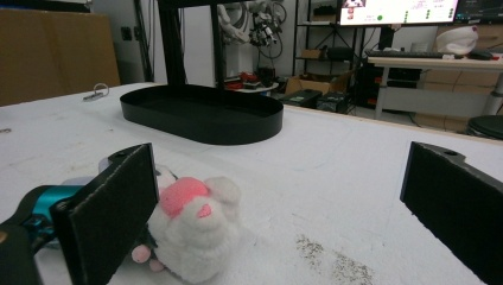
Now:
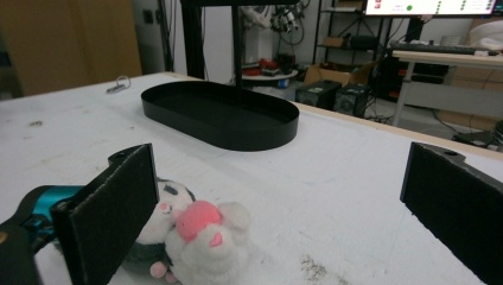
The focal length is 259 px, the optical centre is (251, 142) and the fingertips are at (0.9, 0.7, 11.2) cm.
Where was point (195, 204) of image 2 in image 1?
[179, 180]
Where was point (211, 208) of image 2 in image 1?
[197, 182]
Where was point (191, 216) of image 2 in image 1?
[176, 190]
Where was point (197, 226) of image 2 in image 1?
[183, 199]
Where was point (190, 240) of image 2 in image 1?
[175, 215]
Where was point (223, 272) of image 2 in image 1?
[213, 247]
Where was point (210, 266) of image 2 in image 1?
[199, 239]
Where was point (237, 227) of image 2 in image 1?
[227, 200]
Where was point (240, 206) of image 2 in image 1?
[228, 180]
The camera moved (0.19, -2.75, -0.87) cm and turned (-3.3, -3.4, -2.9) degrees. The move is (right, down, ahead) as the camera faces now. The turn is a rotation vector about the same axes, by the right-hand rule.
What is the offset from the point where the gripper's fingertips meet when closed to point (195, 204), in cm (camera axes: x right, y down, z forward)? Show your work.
Same point in image 1: (179, 180)
Lens distortion: small
Without the rotation = (179, 180) rotated by (3.3, 3.4, 2.9) degrees = (194, 161)
Disparity in y = 161 − 204 = -43 px
Pixels from centre = 161 − 142 = 19 px
Depth = (focal length × move down − pixels from centre × move ahead) ÷ disparity = (259 × (-2.75) − 19 × (-0.87)) ÷ (-43) = (-712.25 − (-16.53)) ÷ (-43) = -695.72 ÷ (-43) = 16.2 cm
Right of the camera = (x − centre x) × depth ÷ focal length = (195 − 251) × 16.2 ÷ 259 = -3.5 cm
Down from the camera = (y − centre y) × depth ÷ focal length = (204 − 142) × 16.2 ÷ 259 = 3.9 cm
Offset = (right, down, depth) − fingertips = (-3.5, 3.9, 16.2) − (0.9, 0.7, 11.2) = (-4.4, 3.2, 5.0) cm
Between the fingers? no
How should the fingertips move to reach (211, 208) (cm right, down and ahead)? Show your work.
Same point in image 1: (197, 182)
Lens distortion: small
Without the rotation = (197, 182) rotated by (3.3, 3.4, 2.9) degrees = (212, 164)
Disparity in y = 164 − 208 = -44 px
Pixels from centre = 164 − 142 = 22 px
Depth = (focal length × move down − pixels from centre × move ahead) ÷ disparity = (259 × (-2.75) − 22 × (-0.87)) ÷ (-44) = (-712.25 − (-19.14)) ÷ (-44) = -693.11 ÷ (-44) = 15.8 cm
Right of the camera = (x − centre x) × depth ÷ focal length = (211 − 251) × 15.8 ÷ 259 = -2.4 cm
Down from the camera = (y − centre y) × depth ÷ focal length = (208 − 142) × 15.8 ÷ 259 = 4.0 cm
Offset = (right, down, depth) − fingertips = (-2.4, 4.0, 15.8) − (0.9, 0.7, 11.2) = (-3.3, 3.3, 4.6) cm
Between the fingers? no
